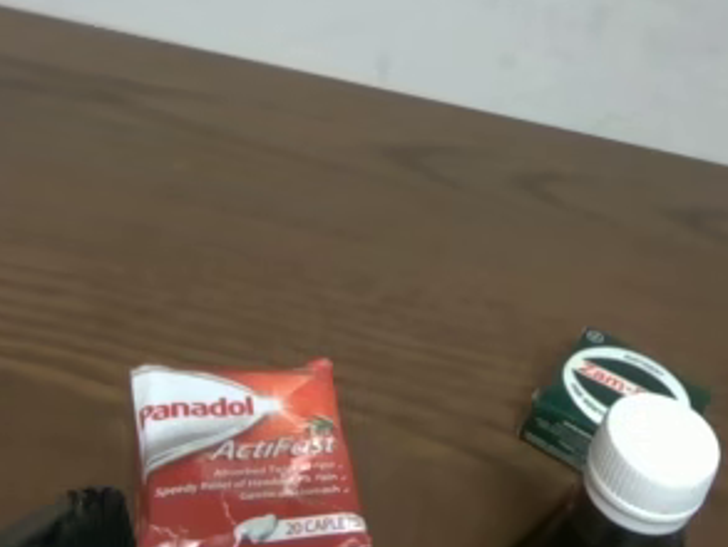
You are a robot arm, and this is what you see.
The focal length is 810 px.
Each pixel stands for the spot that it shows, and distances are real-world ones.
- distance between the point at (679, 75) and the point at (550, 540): 445 mm
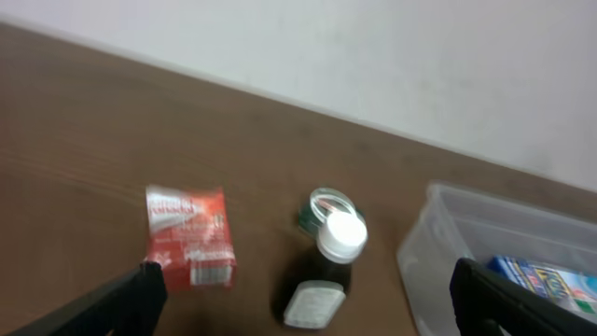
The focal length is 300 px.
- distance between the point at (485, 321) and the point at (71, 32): 711 mm
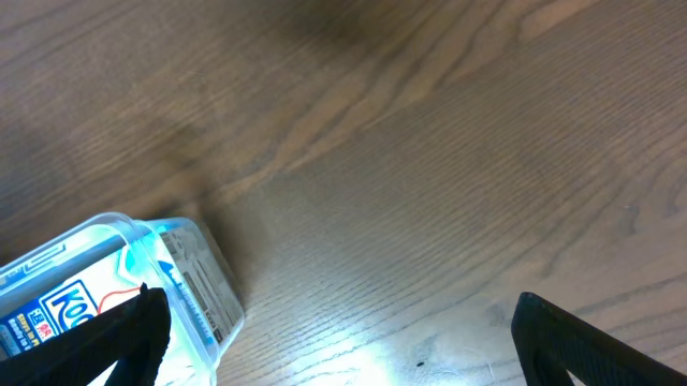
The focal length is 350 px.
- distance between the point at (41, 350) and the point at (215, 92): 270 mm
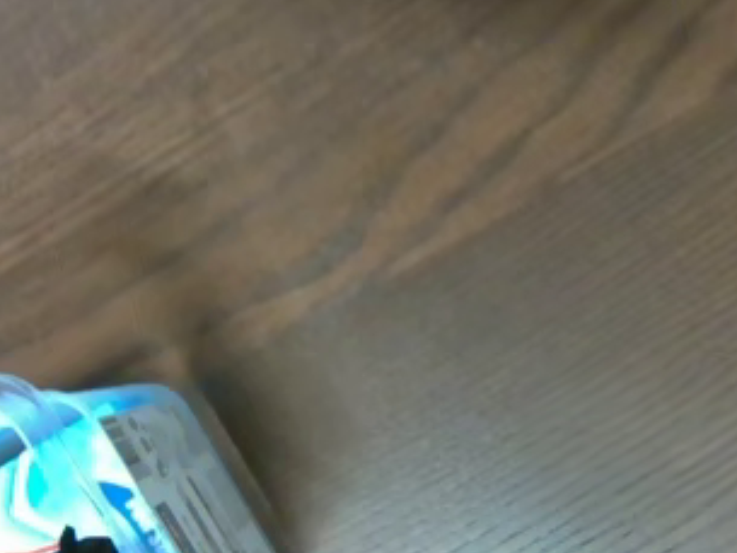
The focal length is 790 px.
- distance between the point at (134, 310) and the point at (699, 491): 228 mm
